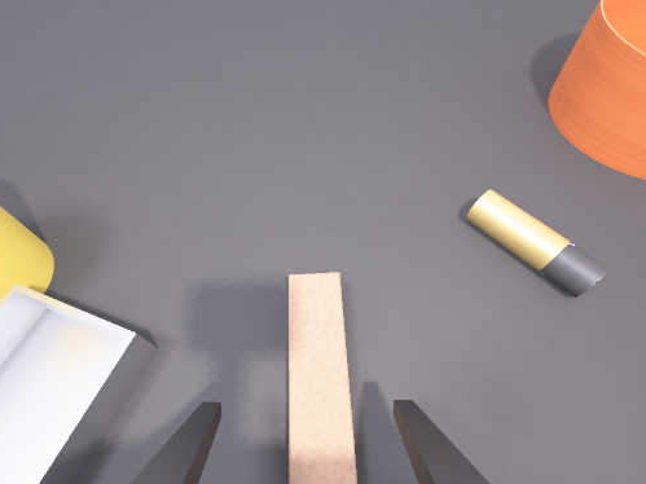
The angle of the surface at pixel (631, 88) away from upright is 1°.
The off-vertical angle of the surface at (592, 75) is 1°.
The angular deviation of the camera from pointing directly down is 34°.
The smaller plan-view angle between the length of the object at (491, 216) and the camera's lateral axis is 49°.
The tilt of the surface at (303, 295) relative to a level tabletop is 0°.
